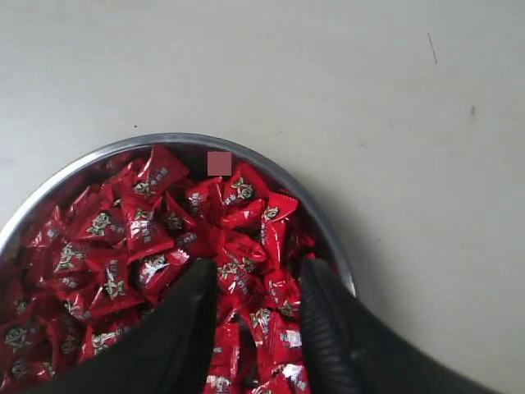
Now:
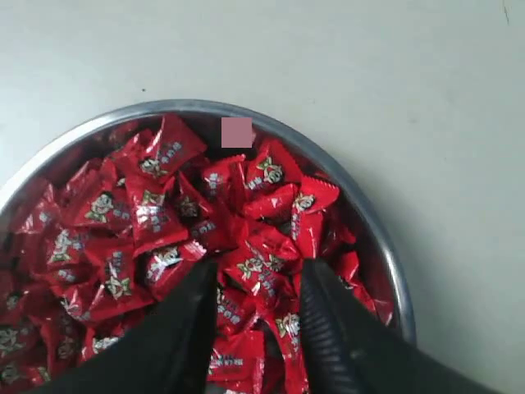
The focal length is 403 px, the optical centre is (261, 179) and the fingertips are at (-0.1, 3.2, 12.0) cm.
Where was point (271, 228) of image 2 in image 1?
[243, 236]
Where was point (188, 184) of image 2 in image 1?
[173, 202]
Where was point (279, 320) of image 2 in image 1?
[252, 314]
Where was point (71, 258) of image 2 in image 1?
[74, 266]
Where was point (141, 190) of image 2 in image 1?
[134, 208]
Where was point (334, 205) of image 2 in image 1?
[294, 215]
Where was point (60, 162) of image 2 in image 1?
[65, 187]
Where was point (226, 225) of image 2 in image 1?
[206, 235]
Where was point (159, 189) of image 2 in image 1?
[149, 207]
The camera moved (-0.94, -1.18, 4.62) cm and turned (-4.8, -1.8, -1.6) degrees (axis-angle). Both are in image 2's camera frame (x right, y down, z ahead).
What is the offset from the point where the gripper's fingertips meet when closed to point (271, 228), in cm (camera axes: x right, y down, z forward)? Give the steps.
Same point in image 1: (243, 236)
Lens distortion: small
With the camera's turn undone = (243, 236) rotated by (4.8, 1.8, 1.6) degrees = (255, 202)
Shift in y = 202 - 228 = -26 px
Pixels from centre = 202 - 179 = 23 px
Depth = (focal length * move down - pixels from centre * move ahead) / shift = (403 * (-1.18) - 23 * 4.62) / (-26) = (-475.54 - 106.26) / (-26) = -581.8 / (-26) = 22.4 cm
Right of the camera = (x - centre x) * depth / focal length = (271 - 261) * 22.4 / 403 = 0.6 cm
Down from the camera = (y - centre y) * depth / focal length = (228 - 179) * 22.4 / 403 = 2.7 cm
From the fingertips = (right, down, depth) - fingertips = (0.6, 2.7, 22.4) - (-0.1, 3.2, 12.0) = (0.7, -0.5, 10.4) cm
Between the fingers? no
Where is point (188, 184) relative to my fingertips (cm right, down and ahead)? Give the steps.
Same point in image 1: (173, 202)
Lens distortion: small
With the camera's turn undone = (173, 202) rotated by (4.8, 1.8, 1.6) degrees = (186, 166)
Shift in y = 166 - 184 = -18 px
Pixels from centre = 166 - 179 = -13 px
Depth = (focal length * move down - pixels from centre * move ahead) / shift = (403 * (-1.18) - (-13) * 4.62) / (-18) = (-475.54 - (-60.06)) / (-18) = -415.48 / (-18) = 23.1 cm
Right of the camera = (x - centre x) * depth / focal length = (188 - 261) * 23.1 / 403 = -4.2 cm
Down from the camera = (y - centre y) * depth / focal length = (184 - 179) * 23.1 / 403 = 0.3 cm
From the fingertips = (right, down, depth) - fingertips = (-4.2, 0.3, 23.1) - (-0.1, 3.2, 12.0) = (-4.1, -2.9, 11.1) cm
Between the fingers? no
